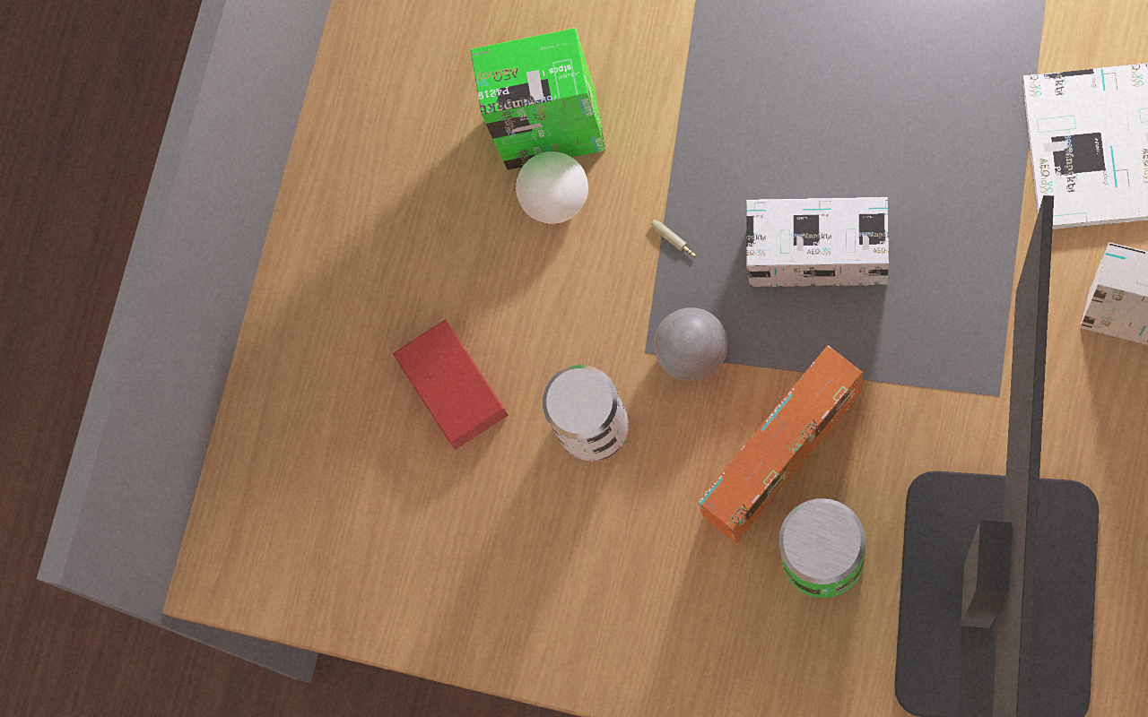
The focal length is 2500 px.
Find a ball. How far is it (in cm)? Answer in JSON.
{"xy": [691, 344], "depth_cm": 223.4}
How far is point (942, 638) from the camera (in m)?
2.213
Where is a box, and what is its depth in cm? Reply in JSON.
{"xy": [781, 444], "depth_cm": 218.7}
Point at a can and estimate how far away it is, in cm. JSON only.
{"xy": [586, 412], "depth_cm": 217.5}
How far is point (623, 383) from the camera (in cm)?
230.2
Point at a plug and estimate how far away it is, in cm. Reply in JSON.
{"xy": [671, 237], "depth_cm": 231.5}
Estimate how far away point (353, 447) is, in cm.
231.6
